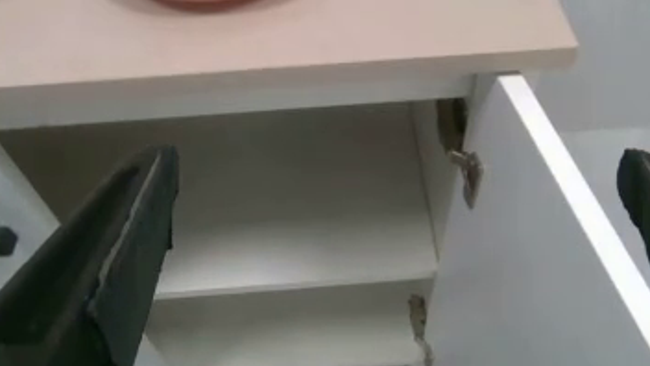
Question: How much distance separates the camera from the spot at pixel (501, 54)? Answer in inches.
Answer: 15.8

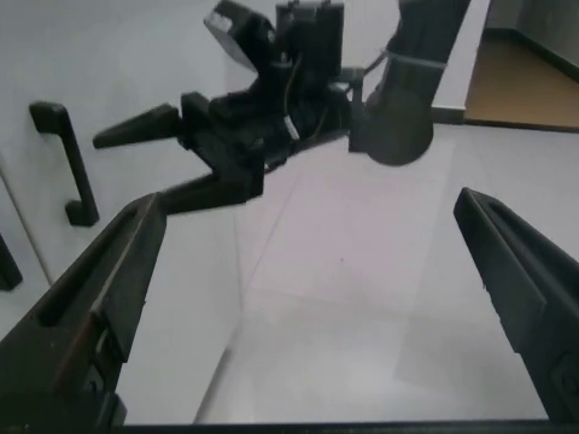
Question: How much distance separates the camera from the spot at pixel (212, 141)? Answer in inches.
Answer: 12.9

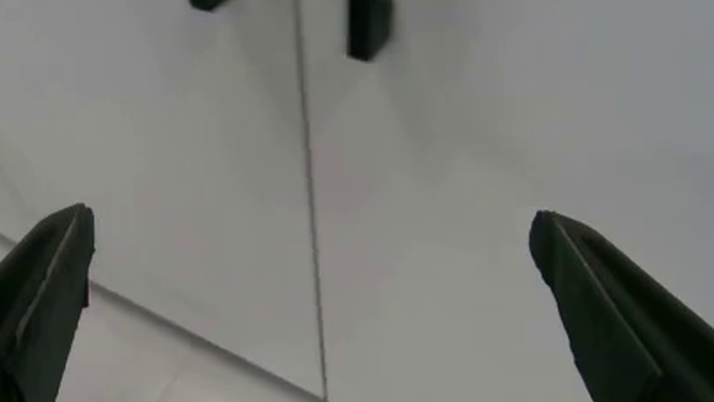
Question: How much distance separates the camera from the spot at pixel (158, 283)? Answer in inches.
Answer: 24.2

